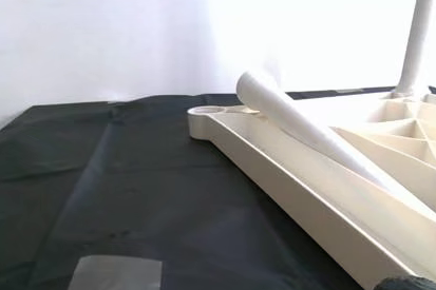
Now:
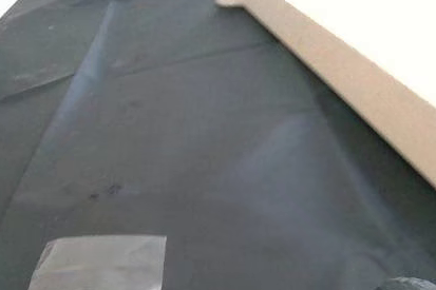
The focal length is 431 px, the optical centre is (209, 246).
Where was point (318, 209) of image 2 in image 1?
[255, 254]
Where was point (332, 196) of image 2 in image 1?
[264, 249]
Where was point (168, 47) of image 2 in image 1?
[155, 159]
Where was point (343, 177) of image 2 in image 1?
[271, 240]
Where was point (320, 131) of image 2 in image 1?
[258, 216]
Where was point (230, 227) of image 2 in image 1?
[202, 259]
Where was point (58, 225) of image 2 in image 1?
[85, 251]
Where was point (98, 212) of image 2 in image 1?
[113, 246]
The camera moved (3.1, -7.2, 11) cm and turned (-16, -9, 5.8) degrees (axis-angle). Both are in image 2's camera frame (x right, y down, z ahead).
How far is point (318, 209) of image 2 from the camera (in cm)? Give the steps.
Same point in image 1: (255, 254)
Lens distortion: small
With the camera's turn undone = (255, 254) rotated by (16, 9, -5.8) degrees = (323, 121)
Parallax in y = 121 − 209 = -88 px
Pixels from centre = 121 − 246 = -125 px
Depth = (focal length × move down − pixels from centre × move ahead) ÷ parallax = (431 × (-7.2) − (-125) × 11) ÷ (-88) = (-3103.2 − (-1375)) ÷ (-88) = -1728.2 ÷ (-88) = 19.6 cm
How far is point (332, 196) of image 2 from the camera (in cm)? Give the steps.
Same point in image 1: (264, 249)
Lens distortion: small
With the camera's turn undone = (264, 249) rotated by (16, 9, -5.8) degrees = (333, 114)
Parallax in y = 114 − 196 = -82 px
Pixels from centre = 114 − 246 = -132 px
Depth = (focal length × move down − pixels from centre × move ahead) ÷ parallax = (431 × (-7.2) − (-132) × 11) ÷ (-82) = (-3103.2 − (-1452)) ÷ (-82) = -1651.2 ÷ (-82) = 20.1 cm
